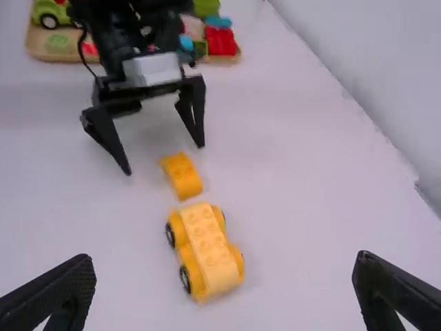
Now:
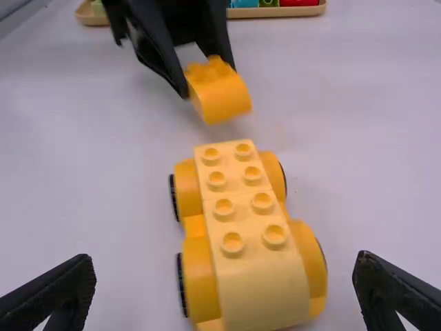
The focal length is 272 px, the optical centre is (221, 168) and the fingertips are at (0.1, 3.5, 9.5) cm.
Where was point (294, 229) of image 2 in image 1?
[232, 250]
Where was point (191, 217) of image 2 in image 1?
[184, 246]
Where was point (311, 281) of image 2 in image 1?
[239, 270]
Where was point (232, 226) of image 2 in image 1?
[208, 254]
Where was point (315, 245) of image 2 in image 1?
[241, 257]
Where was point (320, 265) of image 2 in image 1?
[242, 263]
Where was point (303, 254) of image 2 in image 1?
[236, 262]
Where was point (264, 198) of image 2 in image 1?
[219, 238]
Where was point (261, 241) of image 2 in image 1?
[220, 259]
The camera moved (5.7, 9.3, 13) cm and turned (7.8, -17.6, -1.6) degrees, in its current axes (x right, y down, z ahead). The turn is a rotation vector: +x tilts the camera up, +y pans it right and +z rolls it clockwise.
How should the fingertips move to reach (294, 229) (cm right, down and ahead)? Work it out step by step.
Match in image 1: (232, 250)
Lens distortion: small
Corrected for the turn = (232, 250) rotated by (-7.8, 17.6, 1.6) degrees = (320, 301)
Disparity in y = 301 - 229 = 72 px
Pixels from centre = 301 - 168 = 133 px
Depth = (focal length · move down - pixels from centre · move ahead) / disparity = (272 · 9.3 - 133 · 13) / 72 = (2529.6 - 1729) / 72 = 800.6 / 72 = 11.1 cm
Right of the camera = (x - centre x) · depth / focal length = (294 - 221) · 11.1 / 272 = 3.0 cm
Down from the camera = (y - centre y) · depth / focal length = (229 - 168) · 11.1 / 272 = 2.5 cm
From the fingertips = (right, down, depth) - fingertips = (3.0, 2.5, 11.1) - (0.1, 3.5, 9.5) = (2.9, -1.0, 1.6) cm
If I closed now, would that point be between the fingertips? no
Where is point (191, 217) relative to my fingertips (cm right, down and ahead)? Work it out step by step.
Match in image 1: (184, 246)
Lens distortion: small
Corrected for the turn = (184, 246) rotated by (-7.8, 17.6, 1.6) degrees = (266, 289)
Disparity in x = 266 - 191 = 75 px
Pixels from centre = 266 - 221 = 45 px
Depth = (focal length · move right - pixels from centre · move ahead) / disparity = (272 · 5.7 - 45 · 13) / 75 = (1550.4 - 585) / 75 = 965.4 / 75 = 12.9 cm
Right of the camera = (x - centre x) · depth / focal length = (191 - 221) · 12.9 / 272 = -1.4 cm
Down from the camera = (y - centre y) · depth / focal length = (217 - 168) · 12.9 / 272 = 2.3 cm
From the fingertips = (right, down, depth) - fingertips = (-1.4, 2.3, 12.9) - (0.1, 3.5, 9.5) = (-1.5, -1.2, 3.4) cm
If I closed now, would that point be between the fingertips? no
